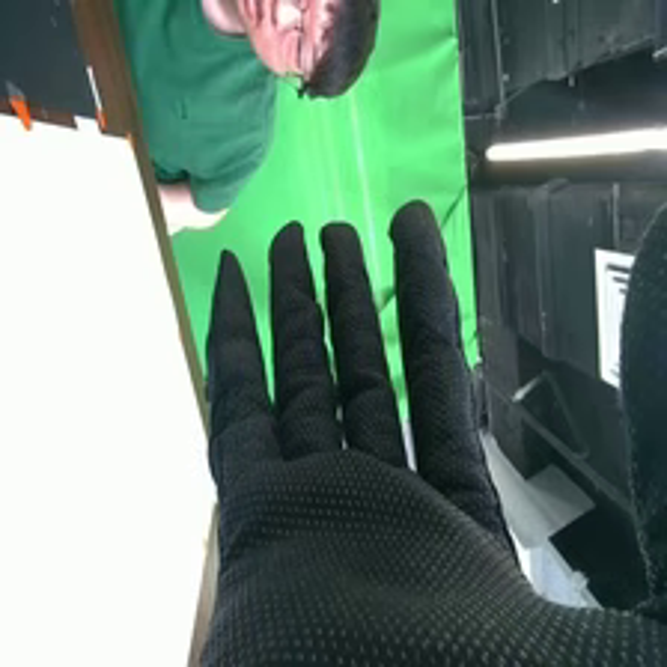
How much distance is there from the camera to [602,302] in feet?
6.437

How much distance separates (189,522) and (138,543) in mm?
112

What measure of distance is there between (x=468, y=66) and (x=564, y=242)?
112.6 centimetres

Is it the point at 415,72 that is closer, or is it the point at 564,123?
the point at 415,72

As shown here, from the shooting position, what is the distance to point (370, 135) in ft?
4.883

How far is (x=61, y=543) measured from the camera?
0.205 m

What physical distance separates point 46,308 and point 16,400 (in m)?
0.049

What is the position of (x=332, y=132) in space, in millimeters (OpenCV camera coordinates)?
(-22, -490, 1473)

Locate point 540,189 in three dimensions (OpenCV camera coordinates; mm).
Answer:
(1373, -540, 2254)

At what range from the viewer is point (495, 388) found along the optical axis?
3.210 meters

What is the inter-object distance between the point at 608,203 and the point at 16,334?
7.927 feet

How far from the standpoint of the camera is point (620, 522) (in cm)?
244.0

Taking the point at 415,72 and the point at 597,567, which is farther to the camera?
the point at 597,567

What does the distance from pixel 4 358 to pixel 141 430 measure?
14.1 cm

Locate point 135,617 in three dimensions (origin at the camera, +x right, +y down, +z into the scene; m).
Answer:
(-0.159, 0.127, 0.262)

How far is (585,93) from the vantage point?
1.996 meters

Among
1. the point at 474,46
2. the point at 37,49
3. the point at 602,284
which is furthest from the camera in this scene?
the point at 474,46

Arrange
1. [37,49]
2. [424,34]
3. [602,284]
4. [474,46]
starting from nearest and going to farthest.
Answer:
1. [37,49]
2. [424,34]
3. [602,284]
4. [474,46]

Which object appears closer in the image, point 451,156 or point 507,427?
point 451,156

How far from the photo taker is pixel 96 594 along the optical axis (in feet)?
0.742

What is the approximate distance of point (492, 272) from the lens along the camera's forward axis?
9.437ft

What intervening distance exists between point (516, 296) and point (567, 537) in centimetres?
116.4

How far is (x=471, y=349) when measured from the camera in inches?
68.70
